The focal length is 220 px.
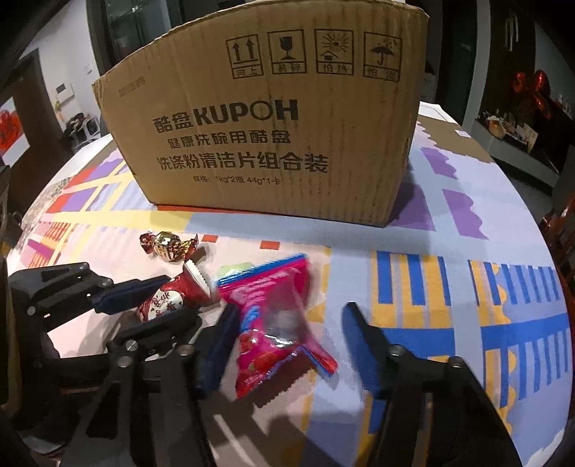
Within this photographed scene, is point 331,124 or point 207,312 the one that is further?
point 207,312

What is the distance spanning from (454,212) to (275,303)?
7.09 inches

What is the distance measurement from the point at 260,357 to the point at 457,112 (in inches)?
117.94

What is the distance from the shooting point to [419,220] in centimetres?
16.1

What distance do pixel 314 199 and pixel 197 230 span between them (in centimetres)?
9.9

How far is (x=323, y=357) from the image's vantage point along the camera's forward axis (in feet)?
0.31

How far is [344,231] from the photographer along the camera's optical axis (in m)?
0.16

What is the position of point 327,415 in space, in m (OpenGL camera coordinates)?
(0.019, -0.087, -0.089)

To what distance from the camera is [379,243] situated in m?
0.15

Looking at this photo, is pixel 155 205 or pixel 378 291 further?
pixel 155 205

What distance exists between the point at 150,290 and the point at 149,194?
0.11 m

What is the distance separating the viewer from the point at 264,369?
8.4cm

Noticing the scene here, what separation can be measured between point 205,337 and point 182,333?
1.96 inches

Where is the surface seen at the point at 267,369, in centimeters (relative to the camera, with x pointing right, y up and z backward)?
(-1.0, -5.3, -8.5)

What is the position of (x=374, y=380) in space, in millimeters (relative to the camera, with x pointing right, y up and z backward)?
(30, -48, -65)

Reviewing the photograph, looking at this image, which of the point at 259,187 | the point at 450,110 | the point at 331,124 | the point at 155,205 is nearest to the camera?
the point at 331,124

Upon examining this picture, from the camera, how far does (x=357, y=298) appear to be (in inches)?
5.05

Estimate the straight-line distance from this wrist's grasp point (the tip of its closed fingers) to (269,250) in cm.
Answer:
4.6

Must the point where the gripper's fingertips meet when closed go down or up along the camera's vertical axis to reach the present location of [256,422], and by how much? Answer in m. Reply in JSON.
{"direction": "down", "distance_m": 0.056}

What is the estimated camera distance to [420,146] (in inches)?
9.26

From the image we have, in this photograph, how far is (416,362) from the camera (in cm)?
6.6

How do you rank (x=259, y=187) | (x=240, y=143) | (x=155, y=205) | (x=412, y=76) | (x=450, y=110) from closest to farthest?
(x=412, y=76) < (x=240, y=143) < (x=259, y=187) < (x=155, y=205) < (x=450, y=110)

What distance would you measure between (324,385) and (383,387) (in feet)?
0.16

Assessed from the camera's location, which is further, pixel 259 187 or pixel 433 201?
pixel 433 201

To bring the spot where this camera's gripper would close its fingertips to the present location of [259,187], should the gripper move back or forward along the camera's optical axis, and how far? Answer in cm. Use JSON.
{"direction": "forward", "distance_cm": 2.1}

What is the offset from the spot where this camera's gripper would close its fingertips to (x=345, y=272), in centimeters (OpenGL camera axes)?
(3.4, 2.0, -1.1)

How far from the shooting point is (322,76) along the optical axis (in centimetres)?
7.9
